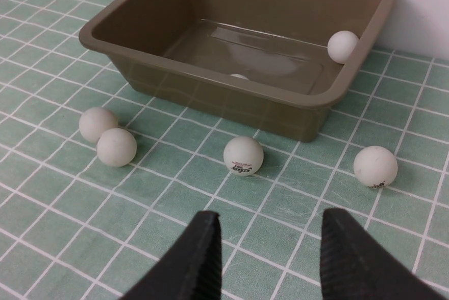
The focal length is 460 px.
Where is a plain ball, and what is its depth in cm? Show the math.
Position in the image: (374, 162)
Opposite edges: (353, 166), (397, 166)
Size in the image = 397 - 353 = 44 px
Real size ~ 4.0 cm
Depth = focal length * real size / size in the image = 460 * 4.0 / 44 = 41.8 cm
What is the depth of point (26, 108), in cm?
57.0
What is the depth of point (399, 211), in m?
0.429
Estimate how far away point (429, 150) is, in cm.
47.7
